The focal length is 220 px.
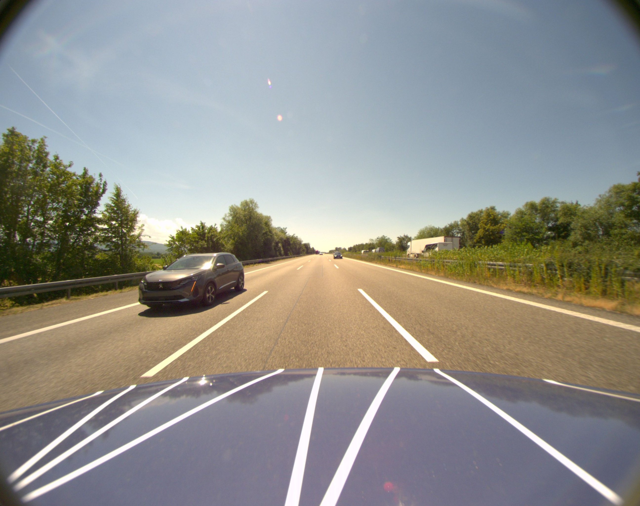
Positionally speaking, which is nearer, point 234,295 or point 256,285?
point 234,295

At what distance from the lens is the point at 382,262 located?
2593 centimetres

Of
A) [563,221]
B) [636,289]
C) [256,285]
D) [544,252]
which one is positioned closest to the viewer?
[636,289]

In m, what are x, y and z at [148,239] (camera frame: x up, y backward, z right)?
(1.19, -16.41, -12.61)

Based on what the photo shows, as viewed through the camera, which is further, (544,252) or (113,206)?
(113,206)

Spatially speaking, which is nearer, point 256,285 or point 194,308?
point 194,308

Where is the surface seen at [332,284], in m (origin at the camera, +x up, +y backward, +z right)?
(-1.46, -11.44, 0.58)

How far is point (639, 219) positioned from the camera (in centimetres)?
2140

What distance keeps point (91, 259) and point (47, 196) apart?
378cm

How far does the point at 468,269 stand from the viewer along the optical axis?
1147 cm

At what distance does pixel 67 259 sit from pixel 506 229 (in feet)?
178

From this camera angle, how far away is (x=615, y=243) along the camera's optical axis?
72.2ft

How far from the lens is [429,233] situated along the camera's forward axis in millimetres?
60976

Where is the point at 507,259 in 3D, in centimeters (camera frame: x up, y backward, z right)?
(-18, -976, 807)

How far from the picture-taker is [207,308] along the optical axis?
6715 mm

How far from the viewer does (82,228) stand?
12664 millimetres

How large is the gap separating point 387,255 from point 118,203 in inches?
995

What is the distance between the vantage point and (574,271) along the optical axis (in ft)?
23.2

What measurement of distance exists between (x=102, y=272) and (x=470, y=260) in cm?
2065

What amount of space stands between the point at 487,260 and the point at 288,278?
35.0 feet

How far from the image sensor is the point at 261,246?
42.2 metres

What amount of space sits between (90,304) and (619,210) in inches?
1833

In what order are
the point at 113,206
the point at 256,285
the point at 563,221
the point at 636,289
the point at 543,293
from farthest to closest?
the point at 563,221
the point at 113,206
the point at 256,285
the point at 543,293
the point at 636,289
